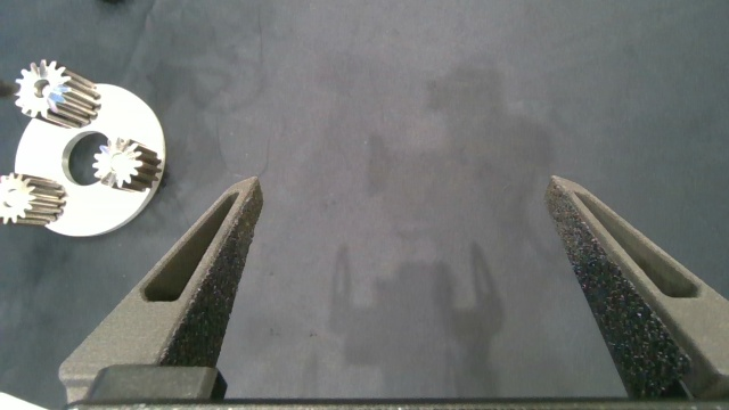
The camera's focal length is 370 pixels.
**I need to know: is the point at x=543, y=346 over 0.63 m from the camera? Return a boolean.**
false

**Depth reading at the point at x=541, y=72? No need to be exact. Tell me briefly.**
About 0.30 m.

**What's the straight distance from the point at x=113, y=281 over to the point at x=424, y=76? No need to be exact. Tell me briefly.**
Roughly 0.32 m in a straight line.

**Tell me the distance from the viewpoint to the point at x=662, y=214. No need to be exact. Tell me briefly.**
About 0.28 m.

